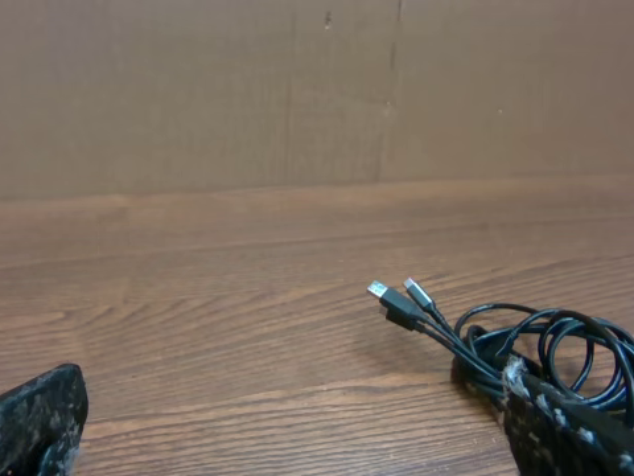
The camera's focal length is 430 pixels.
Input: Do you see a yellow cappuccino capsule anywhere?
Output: No.
